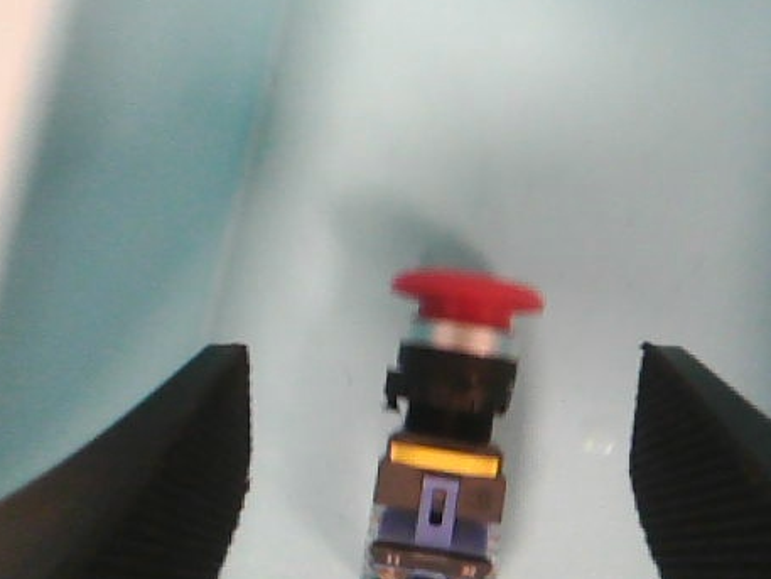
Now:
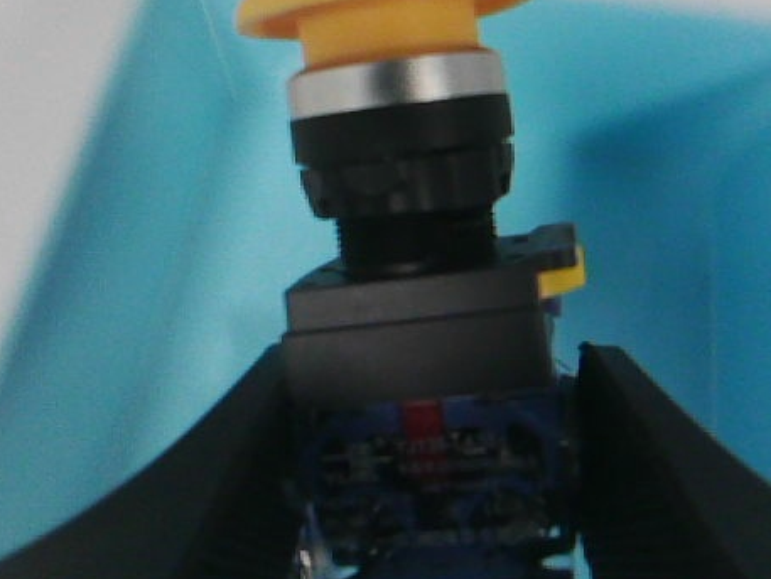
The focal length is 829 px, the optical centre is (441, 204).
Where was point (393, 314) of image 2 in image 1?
moved
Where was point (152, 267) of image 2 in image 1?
[228, 120]
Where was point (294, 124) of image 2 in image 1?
moved
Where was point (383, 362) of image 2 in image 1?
moved
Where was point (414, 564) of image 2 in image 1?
moved
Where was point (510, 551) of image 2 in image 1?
on the gripper
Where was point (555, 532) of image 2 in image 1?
on the gripper
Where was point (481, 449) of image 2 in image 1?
moved
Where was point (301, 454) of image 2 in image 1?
on the gripper
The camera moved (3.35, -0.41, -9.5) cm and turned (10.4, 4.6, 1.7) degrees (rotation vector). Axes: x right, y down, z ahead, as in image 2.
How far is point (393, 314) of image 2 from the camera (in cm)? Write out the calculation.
Same point in image 1: it moved, so can't triangulate
Depth ≈ 10.0 cm
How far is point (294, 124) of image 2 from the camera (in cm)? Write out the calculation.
Same point in image 1: it moved, so can't triangulate
Depth ≈ 11.1 cm
